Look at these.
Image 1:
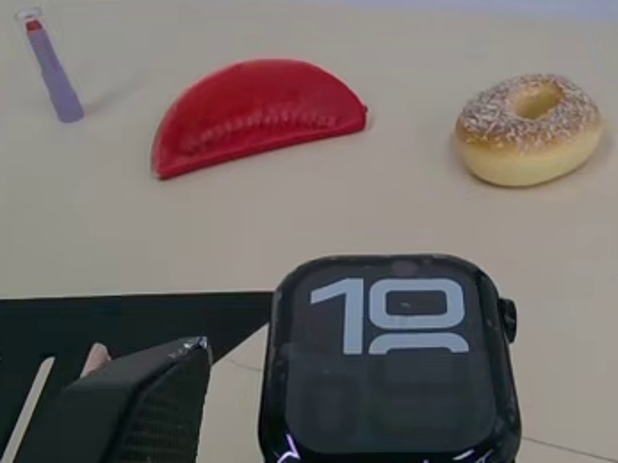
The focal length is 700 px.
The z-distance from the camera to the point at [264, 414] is 9 cm.
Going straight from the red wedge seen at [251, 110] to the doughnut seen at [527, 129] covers 18 cm.
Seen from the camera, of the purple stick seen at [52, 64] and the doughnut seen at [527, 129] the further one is the purple stick.
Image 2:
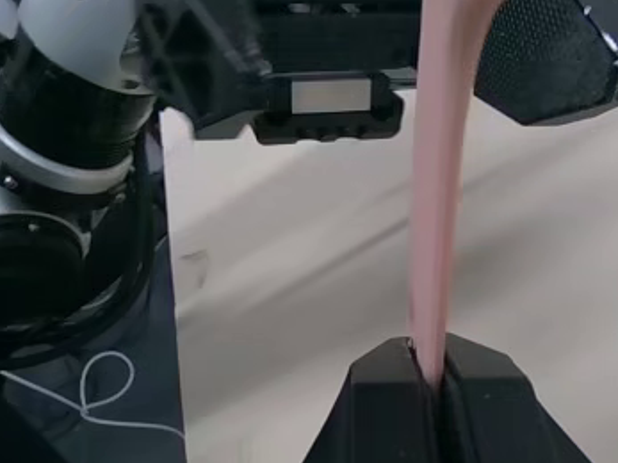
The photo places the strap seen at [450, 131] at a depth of 7 cm.
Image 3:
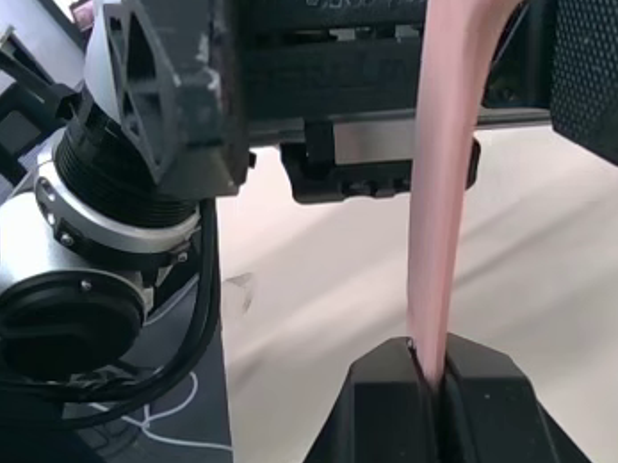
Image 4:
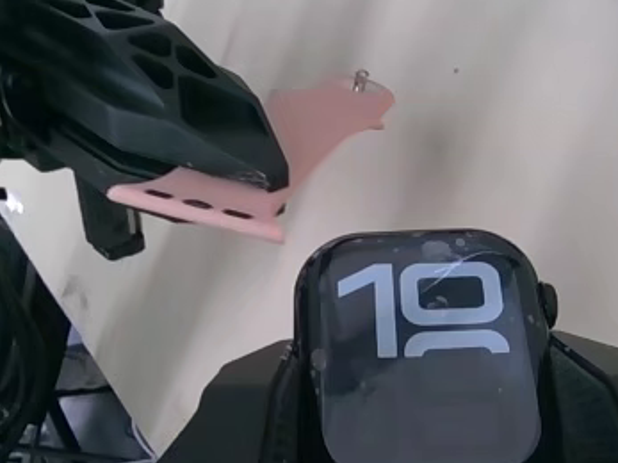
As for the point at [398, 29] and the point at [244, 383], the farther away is the point at [398, 29].
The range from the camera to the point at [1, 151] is 16 cm.
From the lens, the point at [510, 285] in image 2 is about 28 cm away.
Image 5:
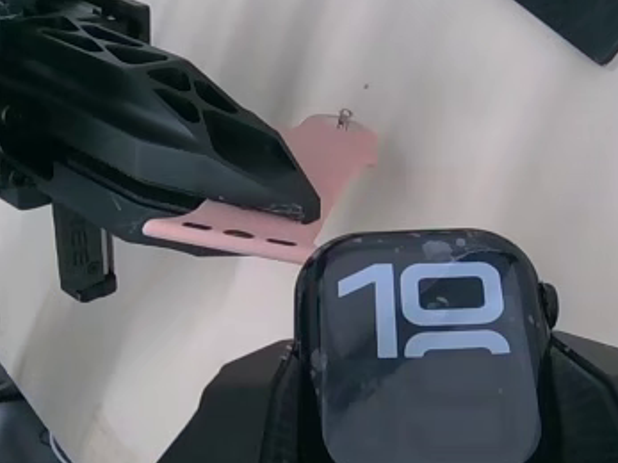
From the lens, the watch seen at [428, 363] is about 9 cm away.
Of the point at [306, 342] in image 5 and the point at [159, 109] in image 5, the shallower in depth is the point at [306, 342] in image 5.
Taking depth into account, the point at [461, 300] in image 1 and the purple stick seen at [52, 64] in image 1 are 48 cm apart.
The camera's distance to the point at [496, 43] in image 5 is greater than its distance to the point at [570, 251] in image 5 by 3 cm.
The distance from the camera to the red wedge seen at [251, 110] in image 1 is 47 cm.
